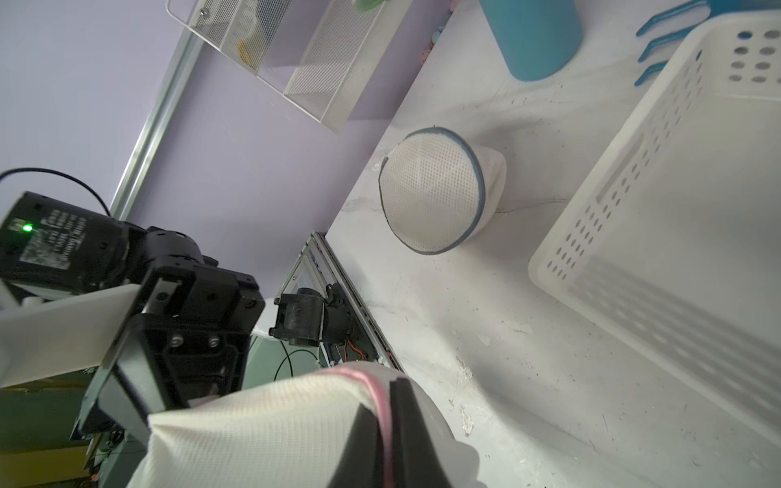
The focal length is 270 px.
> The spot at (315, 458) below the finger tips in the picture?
Yes.
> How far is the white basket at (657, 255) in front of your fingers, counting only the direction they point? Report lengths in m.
About 0.174m.
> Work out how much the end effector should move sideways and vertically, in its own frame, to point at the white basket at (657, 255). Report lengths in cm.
26.6cm right, 4.7cm down.
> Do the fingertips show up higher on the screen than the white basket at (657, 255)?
No.
